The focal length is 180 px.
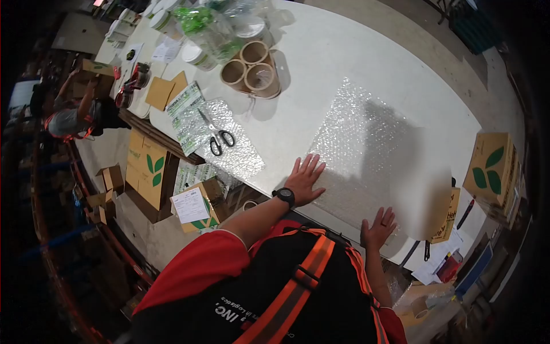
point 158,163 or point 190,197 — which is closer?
point 190,197

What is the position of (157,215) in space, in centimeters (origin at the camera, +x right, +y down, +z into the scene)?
(-86.8, 31.5, 111.2)

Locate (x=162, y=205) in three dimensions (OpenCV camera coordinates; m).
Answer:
(-0.720, 0.206, 0.997)

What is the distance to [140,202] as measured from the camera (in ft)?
3.71

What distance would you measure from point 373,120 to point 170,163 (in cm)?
100.7

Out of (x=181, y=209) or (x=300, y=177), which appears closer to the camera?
(x=300, y=177)

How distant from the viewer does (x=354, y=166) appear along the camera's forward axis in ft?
1.67

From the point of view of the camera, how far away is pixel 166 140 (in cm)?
71.8

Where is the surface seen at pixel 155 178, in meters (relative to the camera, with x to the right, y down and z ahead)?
(-0.707, 0.028, 0.910)

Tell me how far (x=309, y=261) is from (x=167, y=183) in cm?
98.7

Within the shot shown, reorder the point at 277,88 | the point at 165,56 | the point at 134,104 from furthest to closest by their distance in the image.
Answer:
1. the point at 134,104
2. the point at 165,56
3. the point at 277,88

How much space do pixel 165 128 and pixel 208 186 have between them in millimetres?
335

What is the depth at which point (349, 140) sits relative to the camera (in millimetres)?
498

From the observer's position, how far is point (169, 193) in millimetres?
1002

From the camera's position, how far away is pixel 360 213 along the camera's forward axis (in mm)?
522

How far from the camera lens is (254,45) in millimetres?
435

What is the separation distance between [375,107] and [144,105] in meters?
1.04

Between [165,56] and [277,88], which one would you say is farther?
[165,56]

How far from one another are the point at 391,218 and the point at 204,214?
0.77m

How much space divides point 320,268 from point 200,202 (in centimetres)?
64.9

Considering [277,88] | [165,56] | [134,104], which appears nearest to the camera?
[277,88]

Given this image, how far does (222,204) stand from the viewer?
826 mm

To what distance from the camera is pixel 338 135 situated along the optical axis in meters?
0.50
